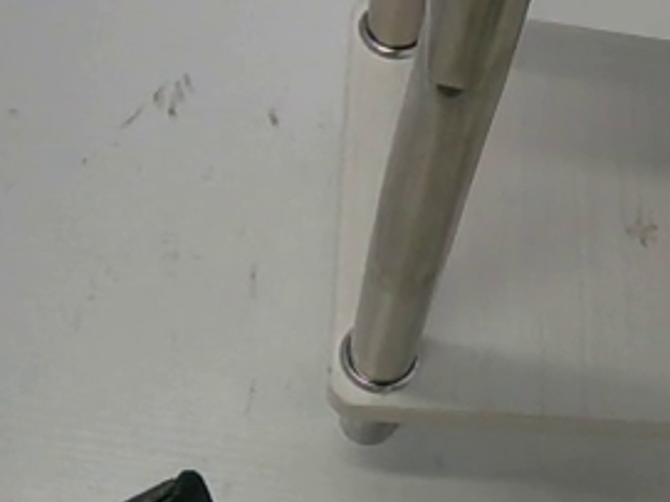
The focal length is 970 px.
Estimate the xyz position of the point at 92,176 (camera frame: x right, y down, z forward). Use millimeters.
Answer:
(-108, -32, 477)

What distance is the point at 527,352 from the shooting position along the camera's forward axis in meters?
0.375

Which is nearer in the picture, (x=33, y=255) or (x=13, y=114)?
(x=33, y=255)

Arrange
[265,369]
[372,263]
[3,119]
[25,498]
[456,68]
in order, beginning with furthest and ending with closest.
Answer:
1. [3,119]
2. [265,369]
3. [25,498]
4. [372,263]
5. [456,68]

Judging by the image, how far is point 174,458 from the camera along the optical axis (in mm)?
413

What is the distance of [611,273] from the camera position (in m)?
0.395

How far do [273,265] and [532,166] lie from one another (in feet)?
0.419

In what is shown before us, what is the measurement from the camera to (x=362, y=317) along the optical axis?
0.334m

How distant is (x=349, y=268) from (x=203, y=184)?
0.387 ft

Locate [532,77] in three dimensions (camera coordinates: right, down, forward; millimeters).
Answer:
(90, -78, 442)

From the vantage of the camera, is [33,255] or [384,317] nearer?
[384,317]

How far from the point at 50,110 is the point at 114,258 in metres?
0.084

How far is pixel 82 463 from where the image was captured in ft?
1.347

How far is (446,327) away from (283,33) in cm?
21.4

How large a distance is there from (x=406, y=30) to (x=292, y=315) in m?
0.134

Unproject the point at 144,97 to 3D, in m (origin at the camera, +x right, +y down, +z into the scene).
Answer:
(-0.088, -0.071, 0.501)

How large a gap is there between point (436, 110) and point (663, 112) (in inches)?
9.91

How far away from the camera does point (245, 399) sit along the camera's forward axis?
0.427 m

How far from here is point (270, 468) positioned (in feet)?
1.353

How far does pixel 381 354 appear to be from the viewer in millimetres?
343

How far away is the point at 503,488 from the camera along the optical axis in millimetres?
412

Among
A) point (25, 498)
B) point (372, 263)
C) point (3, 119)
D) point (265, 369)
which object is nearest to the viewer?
point (372, 263)
